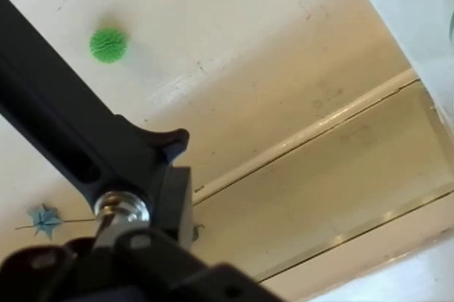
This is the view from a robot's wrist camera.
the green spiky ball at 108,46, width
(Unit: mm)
roughly 43 mm
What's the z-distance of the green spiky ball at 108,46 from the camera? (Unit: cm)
roughly 60.6 cm
